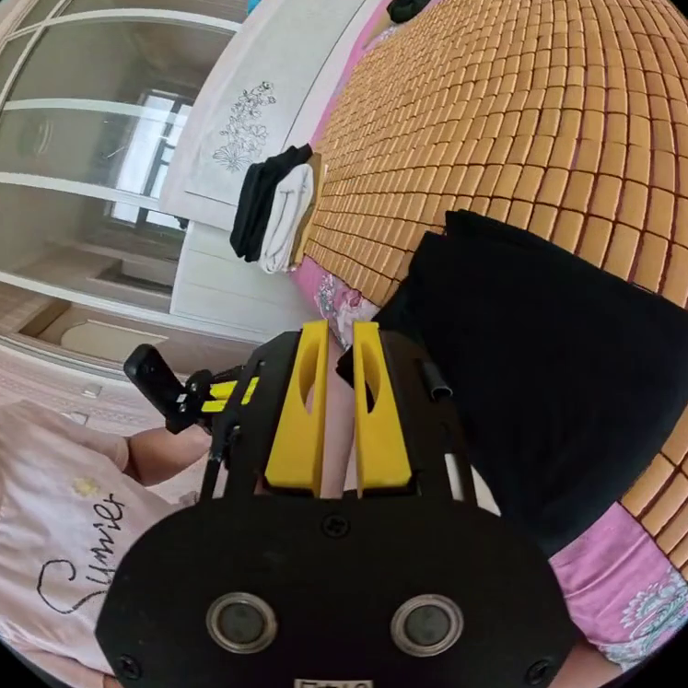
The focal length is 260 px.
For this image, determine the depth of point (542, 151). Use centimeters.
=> Point (542, 151) sits about 14.7 cm away.
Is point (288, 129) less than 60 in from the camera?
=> Yes.
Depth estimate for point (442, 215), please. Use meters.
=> Approximately 0.242 m.
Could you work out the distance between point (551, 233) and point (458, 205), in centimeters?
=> My estimate is 10.8 cm.
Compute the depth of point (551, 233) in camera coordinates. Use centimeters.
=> Estimated at 14.7 cm.
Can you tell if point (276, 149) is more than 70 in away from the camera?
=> No.
